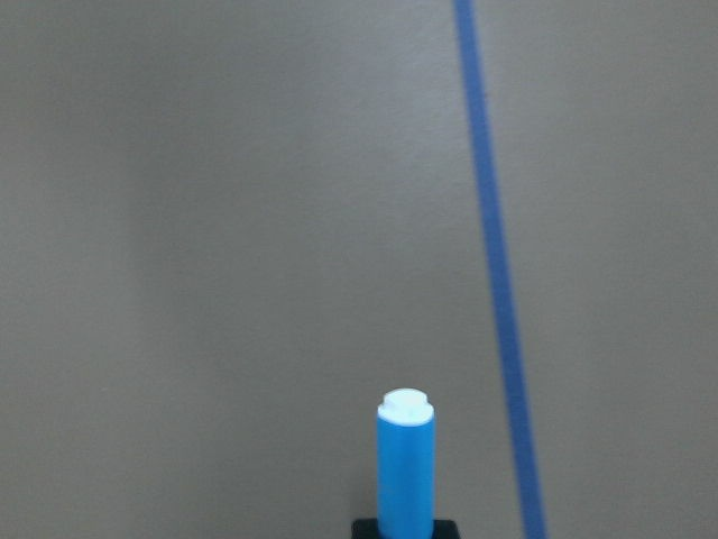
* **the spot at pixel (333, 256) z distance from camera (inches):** 9.9
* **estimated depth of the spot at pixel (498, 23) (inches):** 10.5
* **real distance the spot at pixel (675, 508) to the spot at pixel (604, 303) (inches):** 3.7
